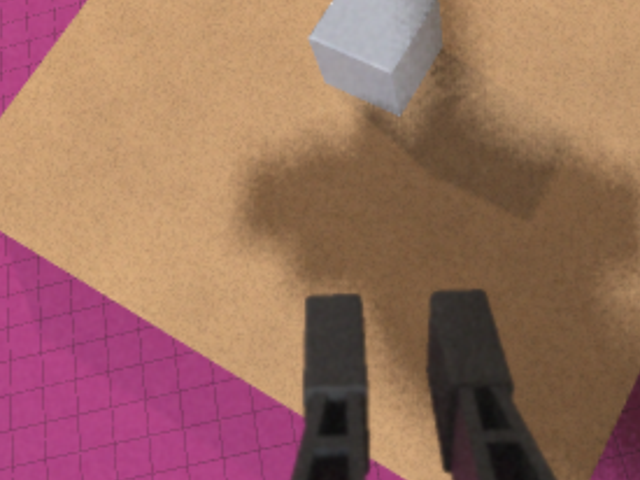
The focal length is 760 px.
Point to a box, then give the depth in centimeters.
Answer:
(494, 152), 25.1 centimeters

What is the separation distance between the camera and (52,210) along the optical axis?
278mm

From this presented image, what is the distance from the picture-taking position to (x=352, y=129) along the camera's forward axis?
0.867ft

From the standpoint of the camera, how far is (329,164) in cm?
26.2

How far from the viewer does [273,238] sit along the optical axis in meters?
0.258

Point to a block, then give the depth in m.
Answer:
[378, 38], 0.237 m
